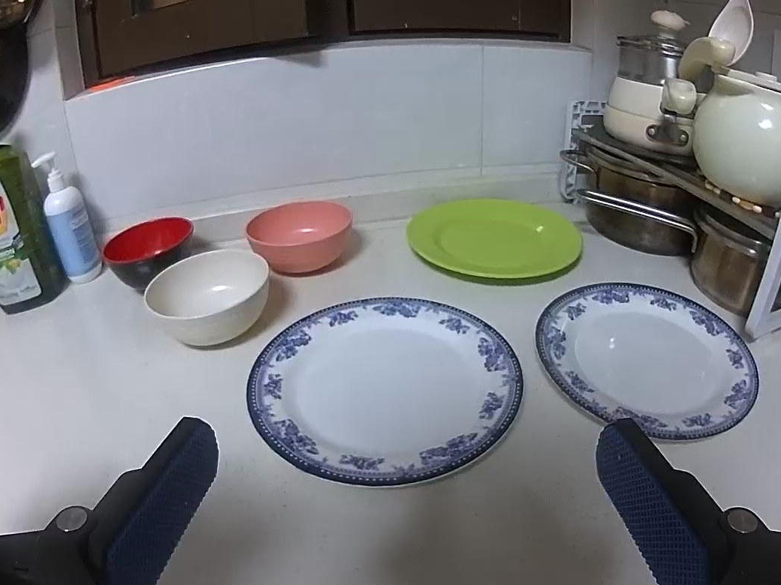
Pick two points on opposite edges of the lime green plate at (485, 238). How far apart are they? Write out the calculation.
Actual size ≈ 20.7 cm
Edge pixels: (406, 234), (581, 243)
Apparent size = √((581 - 406)² + (243 - 234)²) = 175 px
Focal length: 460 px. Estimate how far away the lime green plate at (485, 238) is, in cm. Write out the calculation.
Depth = focal length × actual size / apparent size = 460 × 20.7 / 175 = 54.4 cm
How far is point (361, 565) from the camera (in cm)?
22.2
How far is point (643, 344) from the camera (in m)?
0.38
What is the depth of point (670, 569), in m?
0.07
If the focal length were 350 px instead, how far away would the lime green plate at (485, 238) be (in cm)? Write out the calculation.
Depth = focal length × actual size / apparent size = 350 × 20.7 / 175 = 41.4 cm
